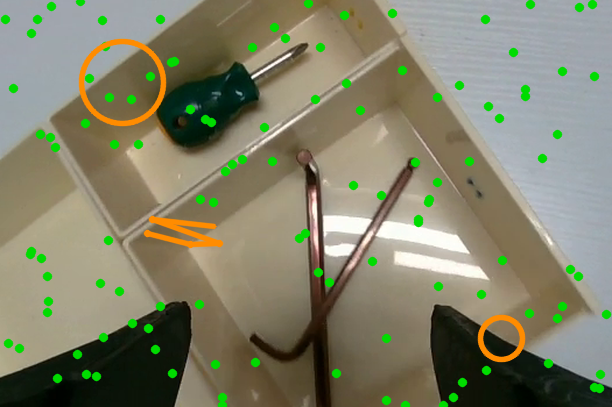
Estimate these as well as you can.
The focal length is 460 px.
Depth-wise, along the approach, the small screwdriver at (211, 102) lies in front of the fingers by 6.0 inches.
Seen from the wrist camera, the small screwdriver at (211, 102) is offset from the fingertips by 2.4 inches left.
